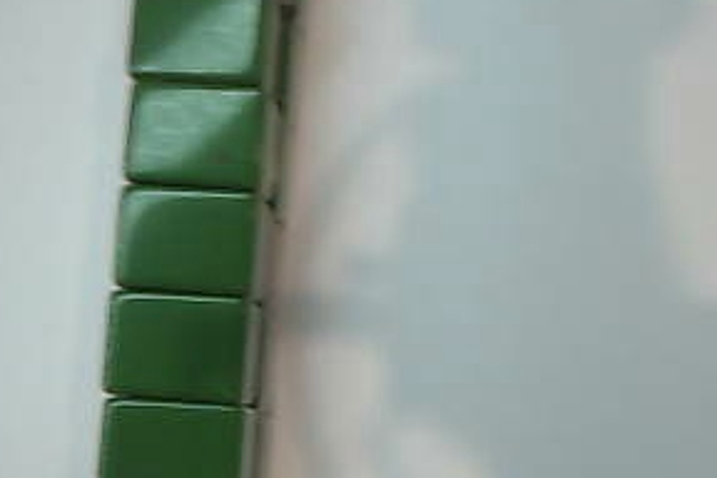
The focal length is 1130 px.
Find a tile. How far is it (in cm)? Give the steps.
Location: (175, 347)
Endpoints: (108, 343), (258, 353)
Apparent span = sqrt((258 - 108)^2 + (353 - 343)^2) = 150 px
True span ≈ 4.6 cm
Depth = focal length * true span / apparent span = 1130 * 4.6 / 150 = 34.7 cm
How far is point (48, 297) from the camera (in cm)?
39.8
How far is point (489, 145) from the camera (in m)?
0.39
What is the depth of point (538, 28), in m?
0.39
